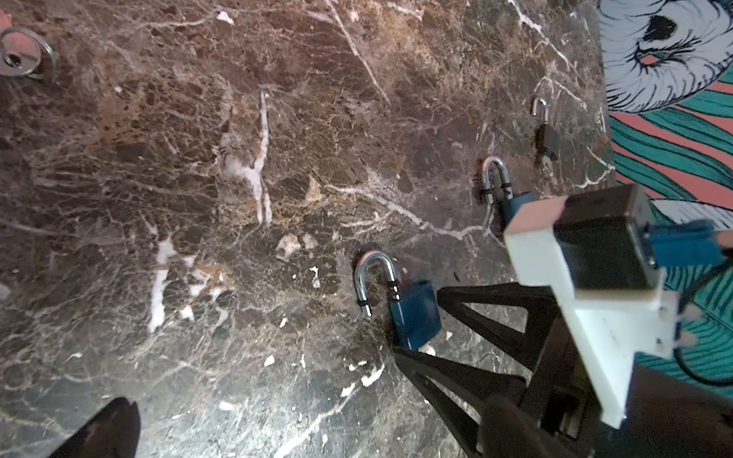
**So is point x=69, y=394 further from the camera than 6 centimetres, would you say?**
Yes

**Point x=282, y=118 or point x=396, y=184, which one's closer?**
Point x=282, y=118

**is the camera less than 97 centimetres away from point x=669, y=147**
Yes

**camera to point x=282, y=154 distance pls**
19.5 centimetres

**In three-dimensional space, how far apart are point x=69, y=394 and point x=282, y=118?**
15.9 centimetres

**Given 40 centimetres, is point x=249, y=107 nearer the camera than that?**
Yes

